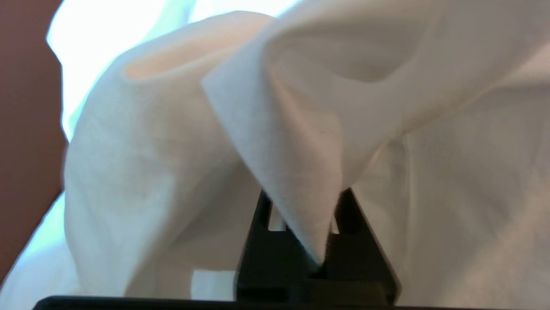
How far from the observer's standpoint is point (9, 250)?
0.792 ft

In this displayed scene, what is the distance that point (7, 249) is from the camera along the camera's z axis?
9.49 inches

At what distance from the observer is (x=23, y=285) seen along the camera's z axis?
23.5 cm

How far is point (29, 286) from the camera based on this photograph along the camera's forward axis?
0.762ft
